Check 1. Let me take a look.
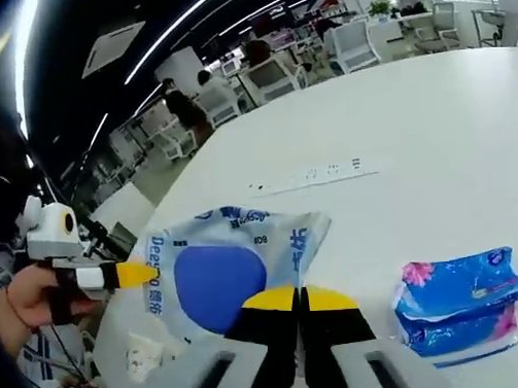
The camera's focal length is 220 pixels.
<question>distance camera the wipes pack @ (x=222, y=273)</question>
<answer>15.0 centimetres</answer>
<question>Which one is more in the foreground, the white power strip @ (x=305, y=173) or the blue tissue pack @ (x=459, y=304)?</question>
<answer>the blue tissue pack</answer>
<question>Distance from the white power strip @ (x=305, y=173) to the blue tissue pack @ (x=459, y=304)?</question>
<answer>33.2 centimetres</answer>
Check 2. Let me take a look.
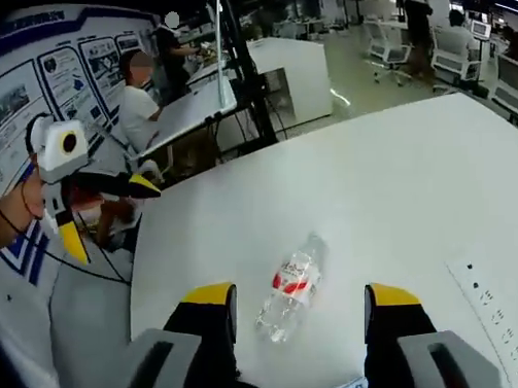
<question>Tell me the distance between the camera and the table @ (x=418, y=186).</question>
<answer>32.8 centimetres</answer>
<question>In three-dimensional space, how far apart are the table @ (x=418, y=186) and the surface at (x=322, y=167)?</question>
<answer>20.5 centimetres</answer>
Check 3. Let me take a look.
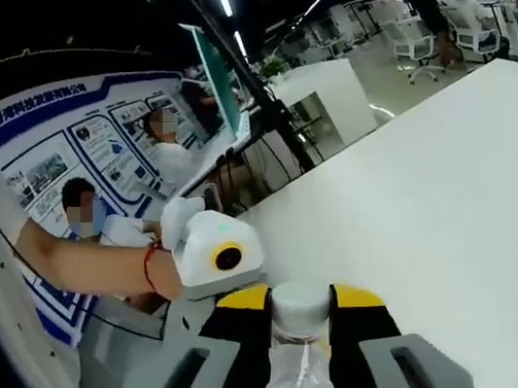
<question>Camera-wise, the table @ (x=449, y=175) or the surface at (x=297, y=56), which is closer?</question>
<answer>the table @ (x=449, y=175)</answer>
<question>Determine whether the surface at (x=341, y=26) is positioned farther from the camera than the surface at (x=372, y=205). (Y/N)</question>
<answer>Y</answer>
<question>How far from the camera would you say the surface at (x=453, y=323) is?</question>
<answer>11.1 centimetres</answer>
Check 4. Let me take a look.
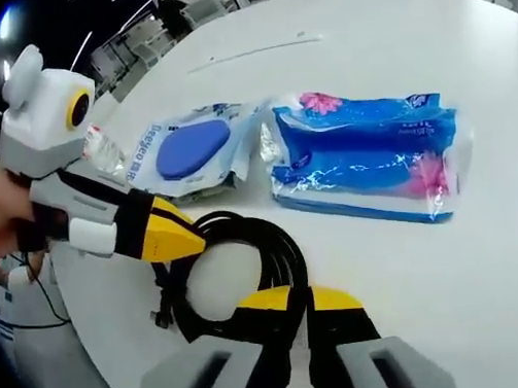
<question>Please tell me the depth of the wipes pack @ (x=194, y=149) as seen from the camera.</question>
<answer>21.9 centimetres</answer>
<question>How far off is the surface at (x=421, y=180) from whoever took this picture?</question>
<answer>10.6 centimetres</answer>
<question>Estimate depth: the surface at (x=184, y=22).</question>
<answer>232.7 centimetres</answer>
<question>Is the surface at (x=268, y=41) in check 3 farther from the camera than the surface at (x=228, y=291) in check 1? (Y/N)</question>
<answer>Y</answer>
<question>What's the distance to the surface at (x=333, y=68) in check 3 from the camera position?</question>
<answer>151.9 centimetres</answer>
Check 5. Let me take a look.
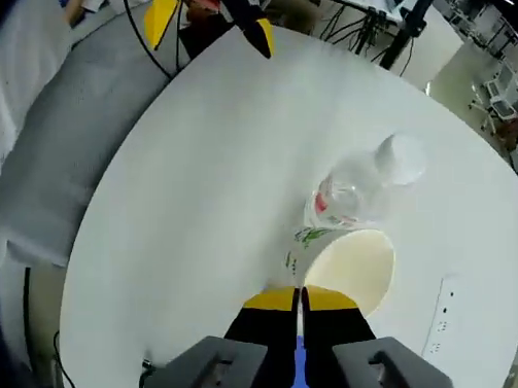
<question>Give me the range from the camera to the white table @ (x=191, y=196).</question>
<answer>27.3 centimetres</answer>
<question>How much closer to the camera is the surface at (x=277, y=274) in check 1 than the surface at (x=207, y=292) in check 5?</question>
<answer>10.3 centimetres</answer>
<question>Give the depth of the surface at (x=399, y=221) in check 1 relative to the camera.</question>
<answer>22.0 centimetres</answer>
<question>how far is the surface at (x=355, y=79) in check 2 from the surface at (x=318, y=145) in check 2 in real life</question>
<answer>280.0 centimetres</answer>
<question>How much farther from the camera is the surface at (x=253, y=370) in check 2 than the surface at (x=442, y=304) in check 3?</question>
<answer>9.1 centimetres</answer>
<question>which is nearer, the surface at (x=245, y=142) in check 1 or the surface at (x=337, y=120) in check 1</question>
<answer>the surface at (x=337, y=120) in check 1</answer>
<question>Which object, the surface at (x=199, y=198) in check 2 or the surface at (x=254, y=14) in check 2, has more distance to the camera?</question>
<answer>the surface at (x=254, y=14) in check 2</answer>
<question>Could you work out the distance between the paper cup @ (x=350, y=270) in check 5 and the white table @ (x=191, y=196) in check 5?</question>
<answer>21.3 centimetres</answer>
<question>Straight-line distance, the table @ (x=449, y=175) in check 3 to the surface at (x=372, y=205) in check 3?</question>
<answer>13.0 centimetres</answer>
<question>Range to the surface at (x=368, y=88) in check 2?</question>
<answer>225.2 centimetres</answer>
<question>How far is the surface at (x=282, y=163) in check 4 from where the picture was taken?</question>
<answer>15.4 centimetres</answer>
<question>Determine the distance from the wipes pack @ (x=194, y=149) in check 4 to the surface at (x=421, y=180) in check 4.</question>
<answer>20.7 centimetres</answer>
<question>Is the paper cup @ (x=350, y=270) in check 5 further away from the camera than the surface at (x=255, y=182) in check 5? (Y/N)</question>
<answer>N</answer>
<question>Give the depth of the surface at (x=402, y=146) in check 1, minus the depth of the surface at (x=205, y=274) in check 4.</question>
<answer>13.9 centimetres</answer>
